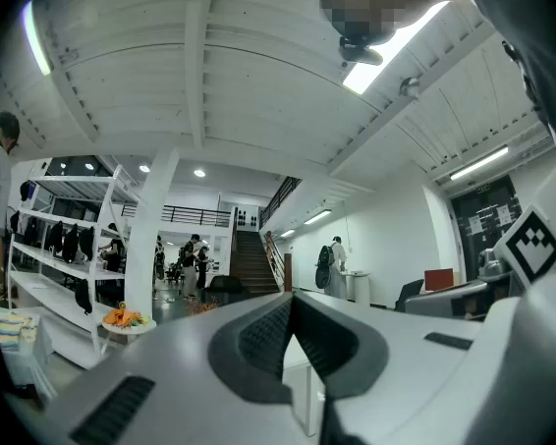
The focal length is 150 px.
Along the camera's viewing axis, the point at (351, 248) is 10.9 feet out.
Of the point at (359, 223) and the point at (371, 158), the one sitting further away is the point at (359, 223).
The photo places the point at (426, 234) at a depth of 5.7 feet.
